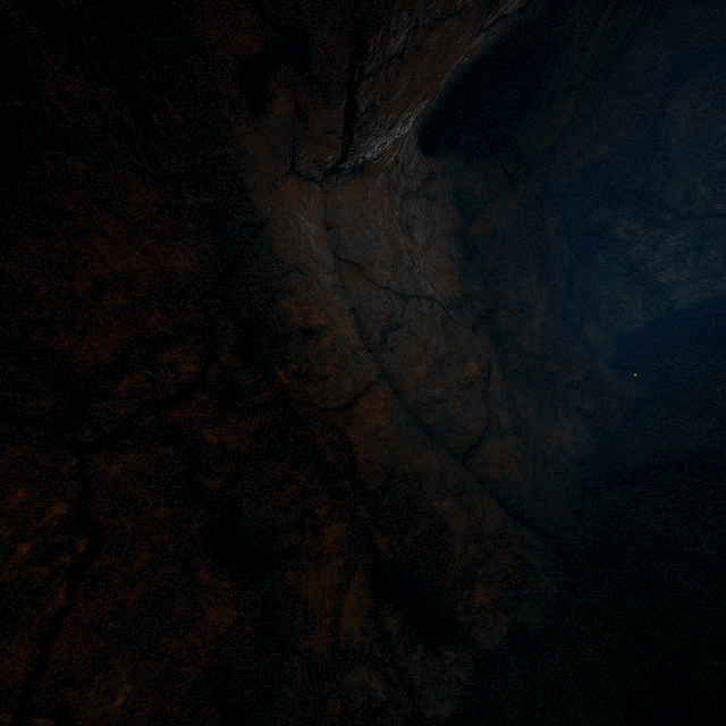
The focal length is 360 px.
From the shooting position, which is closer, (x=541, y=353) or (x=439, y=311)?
(x=439, y=311)

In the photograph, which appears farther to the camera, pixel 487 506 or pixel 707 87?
pixel 707 87

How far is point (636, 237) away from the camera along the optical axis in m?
8.90

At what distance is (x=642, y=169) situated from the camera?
25.7 feet

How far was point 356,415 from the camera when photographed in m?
3.71

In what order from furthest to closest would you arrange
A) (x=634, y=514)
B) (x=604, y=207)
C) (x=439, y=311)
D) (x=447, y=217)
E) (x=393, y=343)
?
1. (x=604, y=207)
2. (x=447, y=217)
3. (x=439, y=311)
4. (x=393, y=343)
5. (x=634, y=514)

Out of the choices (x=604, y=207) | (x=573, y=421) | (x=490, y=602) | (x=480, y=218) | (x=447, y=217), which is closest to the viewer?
(x=490, y=602)

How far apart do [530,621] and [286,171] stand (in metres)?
4.51

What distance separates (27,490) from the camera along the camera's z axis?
2.04 meters

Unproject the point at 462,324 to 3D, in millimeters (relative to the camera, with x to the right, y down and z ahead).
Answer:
(1434, -549, 5246)

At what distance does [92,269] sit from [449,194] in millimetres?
5171

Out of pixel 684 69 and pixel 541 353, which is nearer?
pixel 541 353

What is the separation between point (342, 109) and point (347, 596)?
161 inches

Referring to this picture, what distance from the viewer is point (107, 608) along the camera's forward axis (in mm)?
2004

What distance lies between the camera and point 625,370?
7500 mm

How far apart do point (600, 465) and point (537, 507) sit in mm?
1156

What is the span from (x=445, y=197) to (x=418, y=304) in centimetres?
209

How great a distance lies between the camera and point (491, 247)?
22.4 feet

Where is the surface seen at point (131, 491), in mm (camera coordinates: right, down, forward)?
(-1549, 860, 2424)

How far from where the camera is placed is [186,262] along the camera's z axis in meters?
3.09

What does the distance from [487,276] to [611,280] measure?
5.50 meters

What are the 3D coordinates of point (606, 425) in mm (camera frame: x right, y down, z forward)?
(3692, 955, 5508)

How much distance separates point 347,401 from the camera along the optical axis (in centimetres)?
374
